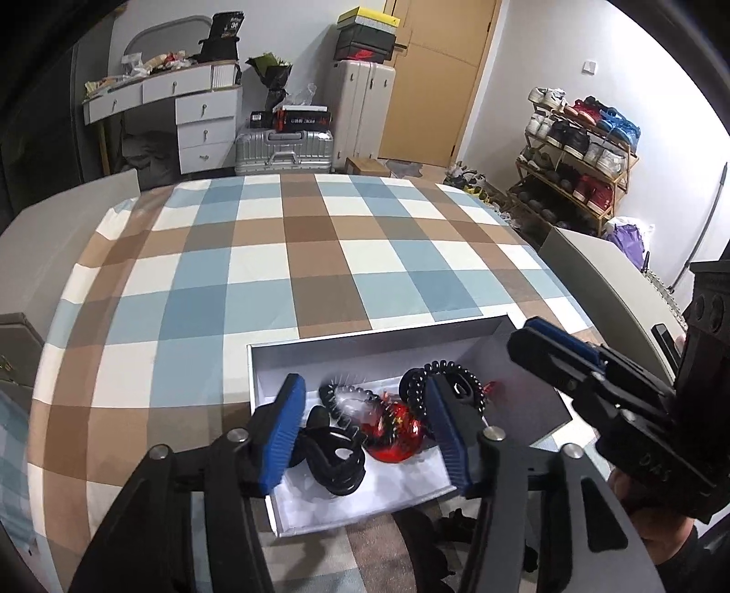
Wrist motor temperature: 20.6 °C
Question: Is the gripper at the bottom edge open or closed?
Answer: The gripper is open.

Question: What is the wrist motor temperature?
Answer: 20.6 °C

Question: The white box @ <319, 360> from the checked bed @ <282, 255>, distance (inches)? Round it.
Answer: 7 in

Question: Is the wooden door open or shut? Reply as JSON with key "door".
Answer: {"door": "shut"}

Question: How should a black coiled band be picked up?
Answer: Pinch it gently, without stretching it.

